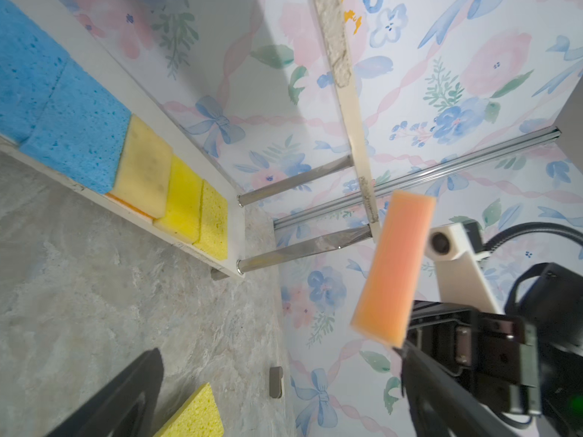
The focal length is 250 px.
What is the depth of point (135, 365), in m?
0.081
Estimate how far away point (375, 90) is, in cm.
60.4
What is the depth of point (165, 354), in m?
0.376
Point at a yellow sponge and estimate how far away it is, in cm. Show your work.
Location: (144, 164)
Endpoints: (119, 159), (170, 173)
Size in pixels = √((170 − 119)² + (173 − 159)²) = 53 px
Actual size ≈ 6.9 cm
Depth = focal length × actual size / size in pixels = 250 × 6.9 / 53 = 32.5 cm
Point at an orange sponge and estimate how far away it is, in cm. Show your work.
Location: (380, 320)
Endpoints: (375, 340), (410, 193)
Size in pixels = √((410 − 375)² + (340 − 193)²) = 151 px
Actual size ≈ 9.9 cm
Depth = focal length × actual size / size in pixels = 250 × 9.9 / 151 = 16.4 cm
